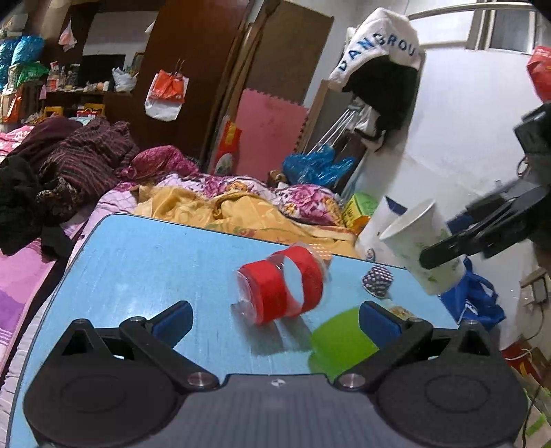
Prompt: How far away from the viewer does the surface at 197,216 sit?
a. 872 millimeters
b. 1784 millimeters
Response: a.

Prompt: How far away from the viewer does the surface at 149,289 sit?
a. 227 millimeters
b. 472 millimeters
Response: a.

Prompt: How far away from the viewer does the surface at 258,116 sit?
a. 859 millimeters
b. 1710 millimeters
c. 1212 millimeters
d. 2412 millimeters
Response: d.

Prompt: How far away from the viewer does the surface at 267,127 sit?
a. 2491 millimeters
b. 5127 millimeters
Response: a.

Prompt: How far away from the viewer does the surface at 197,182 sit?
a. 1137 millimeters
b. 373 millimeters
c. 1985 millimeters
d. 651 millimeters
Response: a.

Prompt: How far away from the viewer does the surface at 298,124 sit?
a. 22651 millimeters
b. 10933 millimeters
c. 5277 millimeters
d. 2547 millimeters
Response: d.

